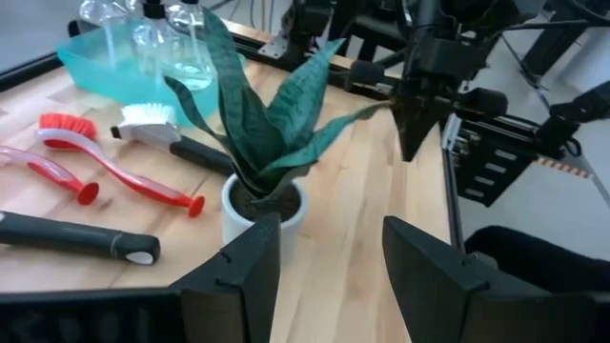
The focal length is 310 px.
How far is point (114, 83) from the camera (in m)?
0.50
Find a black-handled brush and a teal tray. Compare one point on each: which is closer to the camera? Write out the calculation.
Black-handled brush: at (26, 232), depth ~ 31.0 cm
Teal tray: at (121, 84), depth ~ 49.6 cm
Depths: 31.0 < 49.6
Answer: black-handled brush
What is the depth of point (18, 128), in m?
0.43
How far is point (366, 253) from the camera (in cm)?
45.5
